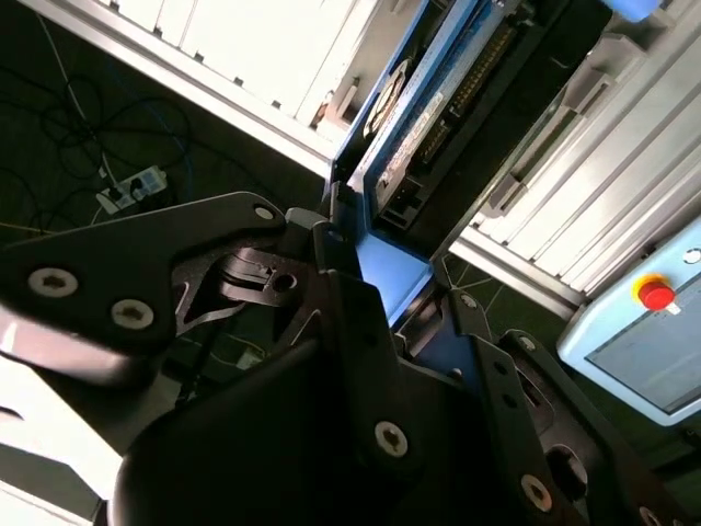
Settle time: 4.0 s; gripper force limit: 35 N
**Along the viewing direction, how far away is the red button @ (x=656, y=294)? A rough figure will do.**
Approx. 43cm.

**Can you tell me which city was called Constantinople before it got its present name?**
Istanbul, in Turkey, was formerly called Constantinople.

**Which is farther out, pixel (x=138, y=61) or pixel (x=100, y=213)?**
Pixel (x=100, y=213).

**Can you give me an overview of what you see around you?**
My black gripper with silver screws fills much of the lower view, and a blue-framed piece of equipment is at its fingers. Pale metal frames and panels lie beyond it, with tangled cables on the dark floor to the left. A light blue control panel with a screen and a red button is on the right.

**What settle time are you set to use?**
My settle time is 4.0 s.

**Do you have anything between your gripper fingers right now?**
Yes, a blue-framed piece of equipment with dark parts appears to be at the gripper's fingers.

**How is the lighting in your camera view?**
The lighting is uneven, with some pale surfaces washed out and the dark gripper and floor in shadow.

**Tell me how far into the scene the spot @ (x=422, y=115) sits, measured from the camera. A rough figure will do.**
Approx. 13cm.

